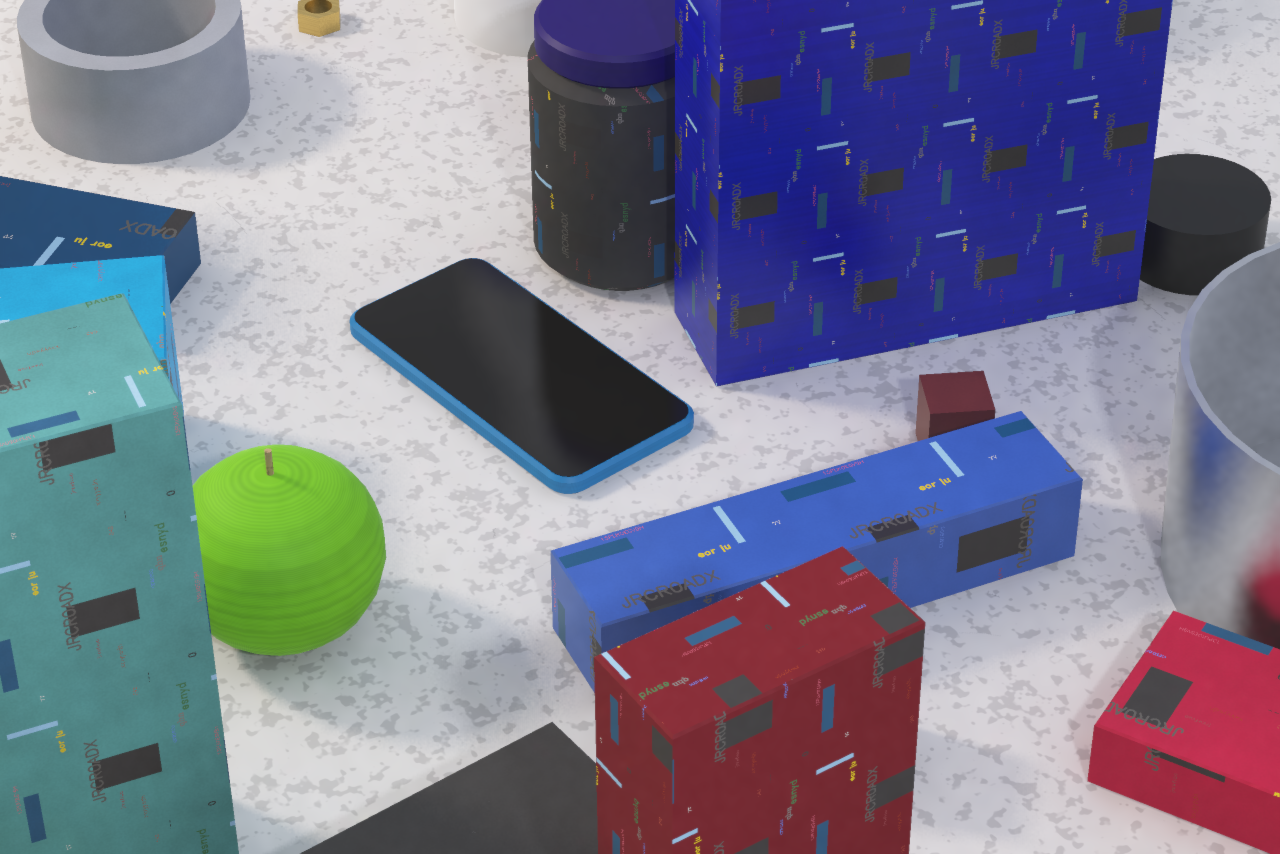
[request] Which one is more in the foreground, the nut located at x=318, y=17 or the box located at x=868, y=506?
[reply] the box
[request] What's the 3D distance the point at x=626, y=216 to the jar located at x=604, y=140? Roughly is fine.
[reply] about 4 cm
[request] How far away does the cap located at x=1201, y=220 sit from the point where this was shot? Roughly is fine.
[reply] about 123 cm
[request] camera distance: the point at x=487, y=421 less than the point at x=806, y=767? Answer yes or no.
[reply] no
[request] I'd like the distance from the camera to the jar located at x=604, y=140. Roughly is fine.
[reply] about 120 cm
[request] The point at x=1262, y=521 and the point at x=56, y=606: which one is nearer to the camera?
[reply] the point at x=56, y=606
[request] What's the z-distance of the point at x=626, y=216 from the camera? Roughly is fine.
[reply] about 122 cm
